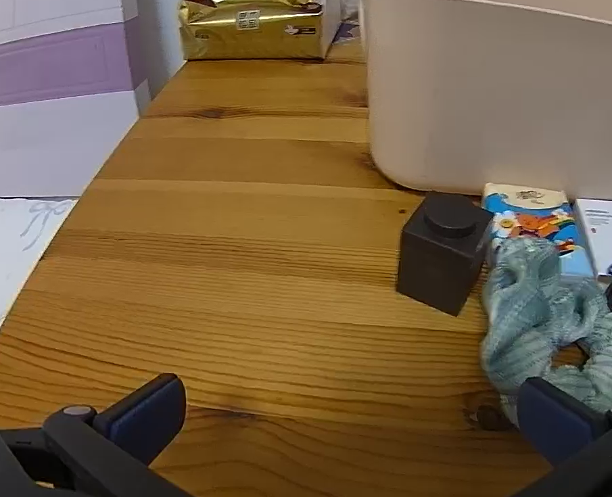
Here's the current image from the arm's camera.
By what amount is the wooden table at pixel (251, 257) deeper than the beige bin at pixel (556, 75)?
The wooden table at pixel (251, 257) sits 5.7 cm further back.
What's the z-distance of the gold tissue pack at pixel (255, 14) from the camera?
Roughly 41.1 cm from the viewpoint.
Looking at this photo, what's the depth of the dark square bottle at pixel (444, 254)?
It's 20.1 cm away.
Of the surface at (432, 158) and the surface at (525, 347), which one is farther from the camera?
The surface at (432, 158) is farther.
